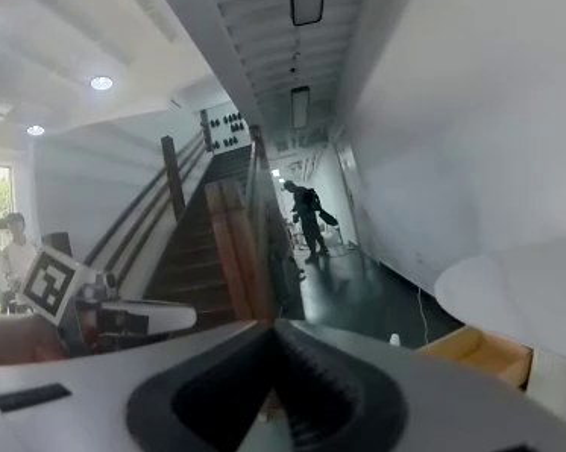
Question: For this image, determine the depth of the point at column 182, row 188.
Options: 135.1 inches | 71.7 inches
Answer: 135.1 inches

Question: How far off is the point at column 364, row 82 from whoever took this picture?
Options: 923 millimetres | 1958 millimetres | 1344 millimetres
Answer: 1958 millimetres

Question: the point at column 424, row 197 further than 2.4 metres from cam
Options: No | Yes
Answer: No

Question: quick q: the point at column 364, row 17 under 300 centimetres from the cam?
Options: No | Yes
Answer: Yes

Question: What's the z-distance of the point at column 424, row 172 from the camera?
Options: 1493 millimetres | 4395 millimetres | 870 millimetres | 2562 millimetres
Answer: 1493 millimetres

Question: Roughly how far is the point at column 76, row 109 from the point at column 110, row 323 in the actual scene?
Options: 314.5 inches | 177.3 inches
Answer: 314.5 inches

